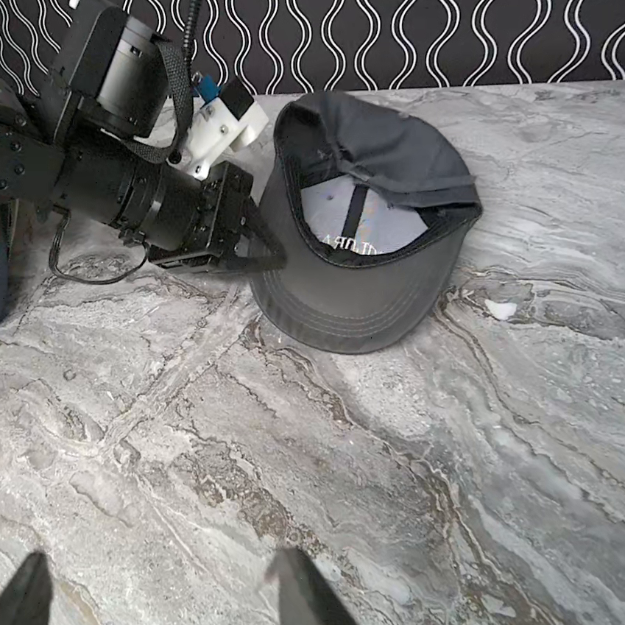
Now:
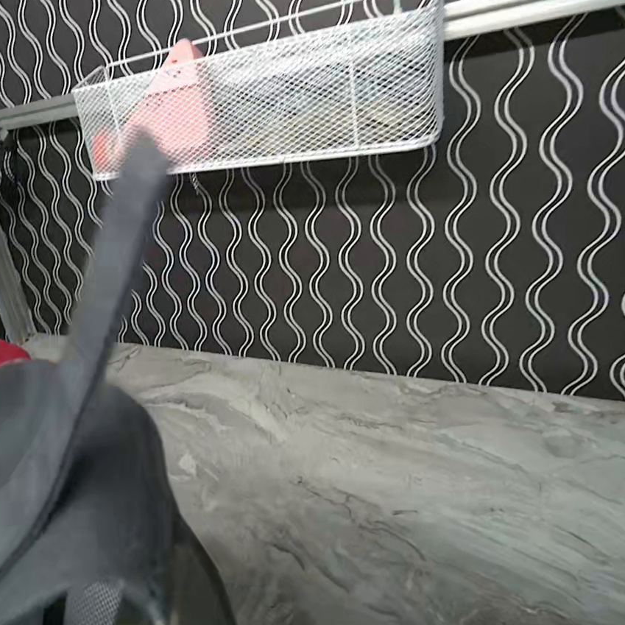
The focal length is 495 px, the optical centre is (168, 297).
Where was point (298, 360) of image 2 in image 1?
[276, 92]
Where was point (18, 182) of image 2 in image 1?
out of view
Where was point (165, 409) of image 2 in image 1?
hidden
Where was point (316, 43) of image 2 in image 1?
out of view
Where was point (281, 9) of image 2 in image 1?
out of view
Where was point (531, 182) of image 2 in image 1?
out of view
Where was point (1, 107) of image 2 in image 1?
out of view
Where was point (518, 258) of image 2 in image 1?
out of view
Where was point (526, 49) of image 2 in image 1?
out of view
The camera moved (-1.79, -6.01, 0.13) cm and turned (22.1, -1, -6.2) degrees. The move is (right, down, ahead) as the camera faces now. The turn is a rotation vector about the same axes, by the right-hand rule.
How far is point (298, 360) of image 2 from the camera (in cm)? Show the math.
In image 1: (276, 92)
Lens distortion: small, but non-square pixels can throw off triangulation
Depth by eye ≈ 75.2 cm
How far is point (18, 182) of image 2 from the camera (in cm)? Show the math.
In image 1: out of view, so can't triangulate
Depth by eye ≈ 89.5 cm
